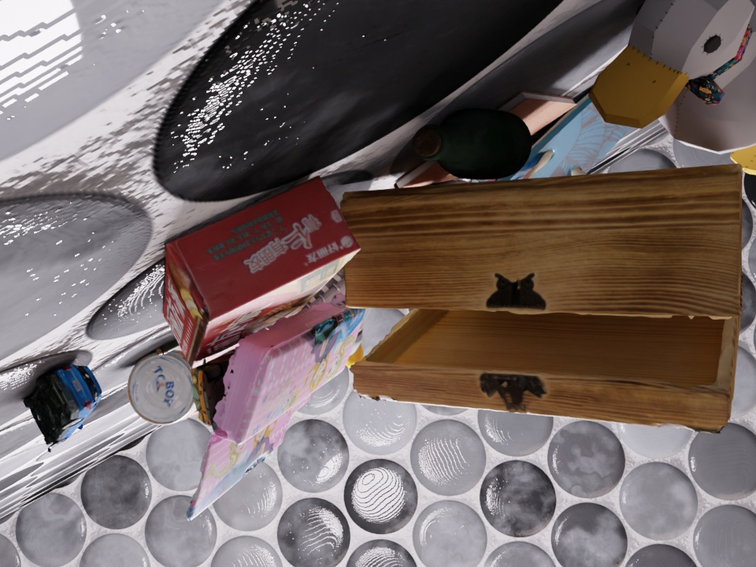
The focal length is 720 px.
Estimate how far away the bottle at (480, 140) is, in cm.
53.0
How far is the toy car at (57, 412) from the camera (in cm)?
65.5
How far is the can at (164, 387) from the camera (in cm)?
84.4
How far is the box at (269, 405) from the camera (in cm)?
62.7
